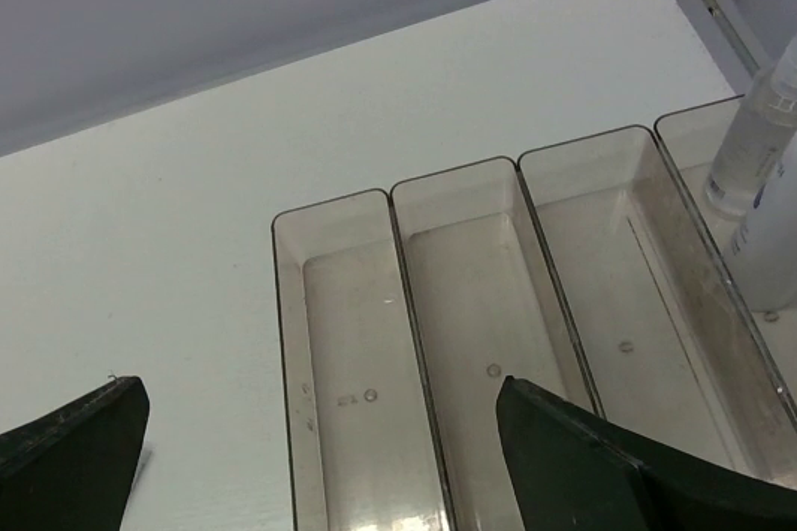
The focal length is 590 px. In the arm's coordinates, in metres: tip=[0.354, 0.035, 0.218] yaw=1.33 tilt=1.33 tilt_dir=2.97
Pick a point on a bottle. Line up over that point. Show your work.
Bottle: at (766, 121)
Going straight down, the gripper lands at: (423, 508)
Gap right in the image ≈ 0.197 m
Gap up in the image ≈ 0.171 m
Image right, in the arm's axes = (cos(yaw), sin(yaw)) = (cos(1.33), sin(1.33)) = (0.238, 0.971)
Image up, in the arm's axes = (-sin(yaw), cos(yaw)) = (-0.971, 0.238)
Move = gap right × image right + gap up × image up = 0.197 × (0.238, 0.971) + 0.171 × (-0.971, 0.238) = (-0.119, 0.232) m
Goal = tip + move = (0.354, 0.035) + (-0.119, 0.232) = (0.235, 0.267) m
Length of the move = √((-0.119)² + 0.232²) = 0.261 m
Lined up before the move (within 0.02 m)? 0.261 ≥ 0.02, so no
